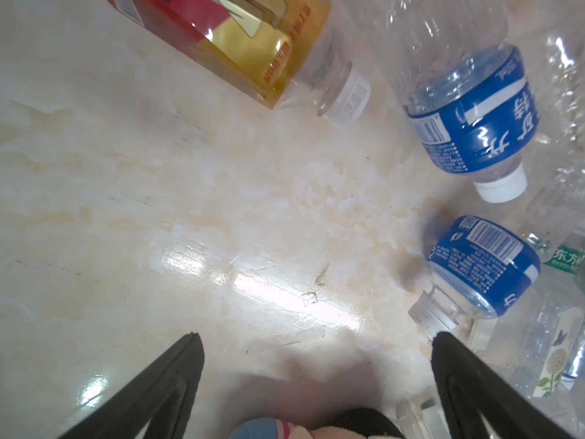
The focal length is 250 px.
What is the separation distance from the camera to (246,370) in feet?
0.731

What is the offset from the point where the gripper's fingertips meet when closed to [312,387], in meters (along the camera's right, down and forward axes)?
(0.012, 0.103, 0.144)

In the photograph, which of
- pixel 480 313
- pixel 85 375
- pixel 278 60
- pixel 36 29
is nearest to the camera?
pixel 278 60

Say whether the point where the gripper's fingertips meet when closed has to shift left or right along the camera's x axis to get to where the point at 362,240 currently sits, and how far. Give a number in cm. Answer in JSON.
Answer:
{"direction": "right", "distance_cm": 5.1}

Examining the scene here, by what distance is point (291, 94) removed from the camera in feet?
0.533

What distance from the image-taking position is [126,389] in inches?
2.89

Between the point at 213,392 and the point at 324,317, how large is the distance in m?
0.112

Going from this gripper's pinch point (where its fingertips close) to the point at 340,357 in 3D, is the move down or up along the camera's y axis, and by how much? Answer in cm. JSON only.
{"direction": "down", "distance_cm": 7.5}

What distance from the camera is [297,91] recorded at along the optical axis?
0.532 feet

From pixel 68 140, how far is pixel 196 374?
14.8 centimetres

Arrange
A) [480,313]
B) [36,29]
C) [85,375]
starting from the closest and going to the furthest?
[36,29] → [480,313] → [85,375]

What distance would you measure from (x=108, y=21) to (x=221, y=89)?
0.210 ft

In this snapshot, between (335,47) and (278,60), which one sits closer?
(278,60)

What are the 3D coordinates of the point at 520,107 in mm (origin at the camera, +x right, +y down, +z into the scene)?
(124, -57, 119)

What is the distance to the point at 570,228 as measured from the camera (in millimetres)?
187

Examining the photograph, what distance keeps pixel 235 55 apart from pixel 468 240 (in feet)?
0.615

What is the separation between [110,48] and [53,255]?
0.413ft

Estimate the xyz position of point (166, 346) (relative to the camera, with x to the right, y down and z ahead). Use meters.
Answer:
(-0.097, 0.092, 0.206)

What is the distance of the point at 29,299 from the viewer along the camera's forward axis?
0.181 metres

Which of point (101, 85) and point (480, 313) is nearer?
point (101, 85)

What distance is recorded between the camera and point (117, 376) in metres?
0.207

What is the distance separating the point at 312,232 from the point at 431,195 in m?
0.106

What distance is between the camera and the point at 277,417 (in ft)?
0.798

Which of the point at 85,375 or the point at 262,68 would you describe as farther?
the point at 85,375

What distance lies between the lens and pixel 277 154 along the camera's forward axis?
17.3cm

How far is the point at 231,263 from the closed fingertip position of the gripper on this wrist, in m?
0.112

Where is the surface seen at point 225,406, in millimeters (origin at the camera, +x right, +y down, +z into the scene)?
(-58, 154, 230)
